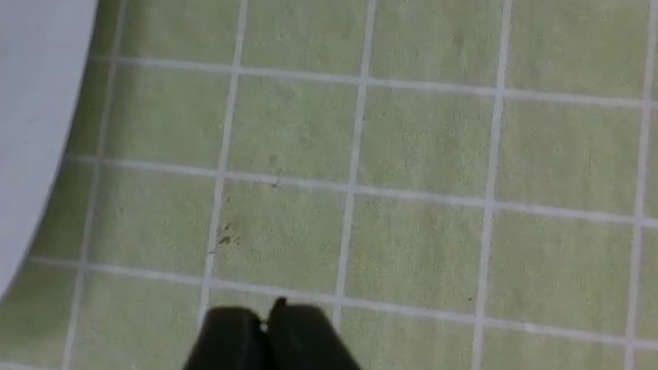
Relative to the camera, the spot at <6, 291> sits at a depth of 0.344 meters.
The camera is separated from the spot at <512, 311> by 0.350 meters.
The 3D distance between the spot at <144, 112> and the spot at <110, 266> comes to 0.059 meters.
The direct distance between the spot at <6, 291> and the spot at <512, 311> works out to 0.173 meters.
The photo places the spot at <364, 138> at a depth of 0.363 meters.
